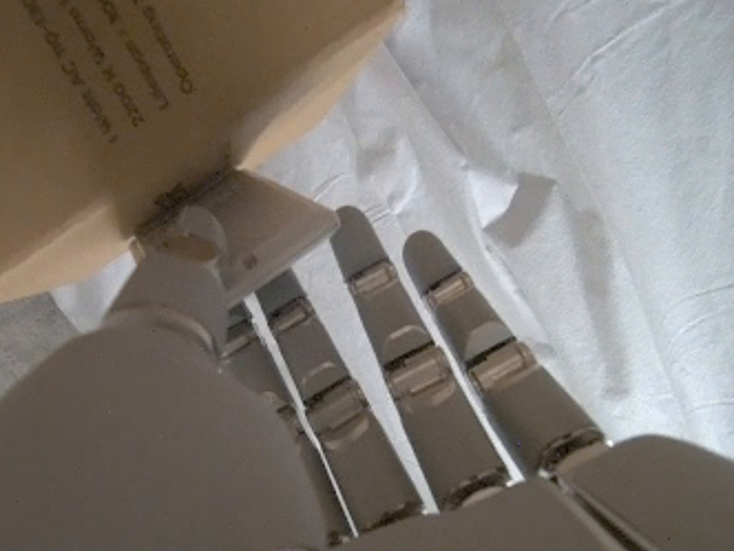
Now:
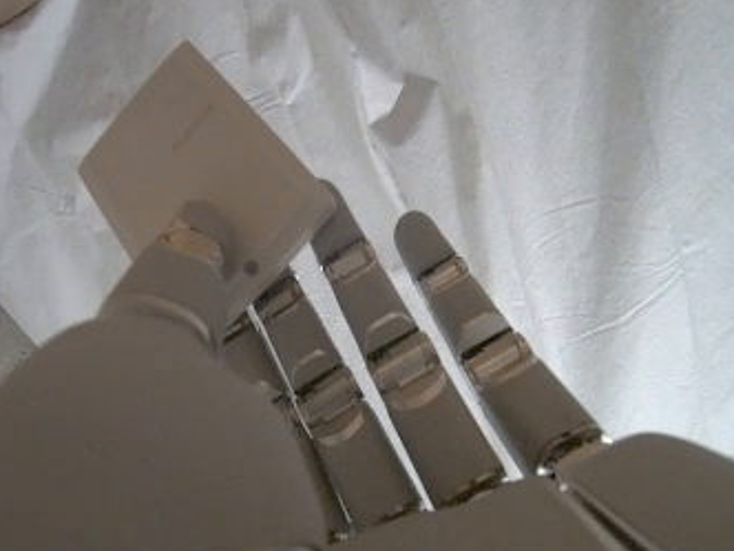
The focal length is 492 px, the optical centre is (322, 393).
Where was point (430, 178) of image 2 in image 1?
[552, 274]
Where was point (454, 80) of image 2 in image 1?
[576, 182]
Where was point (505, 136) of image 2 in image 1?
[638, 225]
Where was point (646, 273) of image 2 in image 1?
out of view
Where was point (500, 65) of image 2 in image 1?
[628, 156]
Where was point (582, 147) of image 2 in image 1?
out of view
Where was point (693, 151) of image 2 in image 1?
out of view
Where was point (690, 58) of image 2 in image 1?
out of view
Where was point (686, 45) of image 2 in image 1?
out of view
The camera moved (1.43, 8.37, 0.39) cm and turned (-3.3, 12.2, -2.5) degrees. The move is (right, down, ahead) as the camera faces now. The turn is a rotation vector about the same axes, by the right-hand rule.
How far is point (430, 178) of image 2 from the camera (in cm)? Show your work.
Same point in image 1: (552, 274)
Lens distortion: small, but non-square pixels can throw off triangulation
Depth: about 56.0 cm
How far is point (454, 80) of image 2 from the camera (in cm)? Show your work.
Same point in image 1: (576, 182)
Lens distortion: small, but non-square pixels can throw off triangulation
Depth: about 51.4 cm
